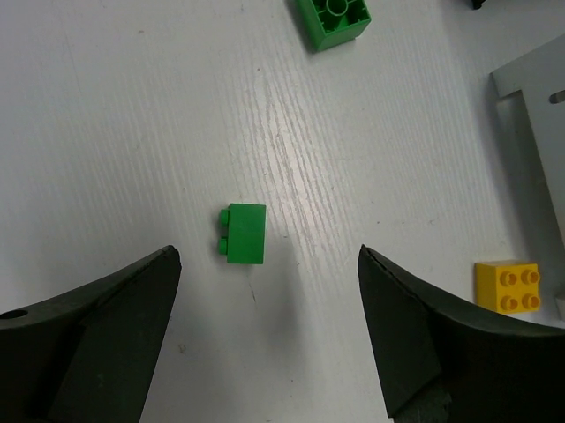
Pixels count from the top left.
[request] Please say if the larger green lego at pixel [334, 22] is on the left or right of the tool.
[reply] Right
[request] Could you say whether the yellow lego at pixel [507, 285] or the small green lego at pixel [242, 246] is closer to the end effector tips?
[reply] The small green lego
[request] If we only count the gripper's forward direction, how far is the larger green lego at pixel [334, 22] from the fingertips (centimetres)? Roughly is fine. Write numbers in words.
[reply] Fourteen centimetres
